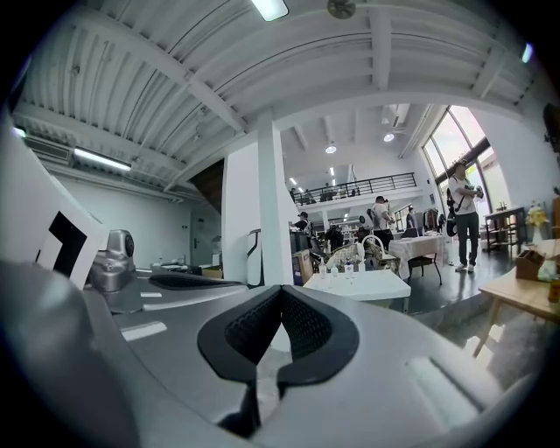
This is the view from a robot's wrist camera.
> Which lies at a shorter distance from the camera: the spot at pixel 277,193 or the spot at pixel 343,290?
the spot at pixel 343,290
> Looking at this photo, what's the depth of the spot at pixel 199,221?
about 4.50 m
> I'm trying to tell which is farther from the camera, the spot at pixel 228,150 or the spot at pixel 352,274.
the spot at pixel 228,150
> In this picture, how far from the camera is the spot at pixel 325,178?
about 7.28 m
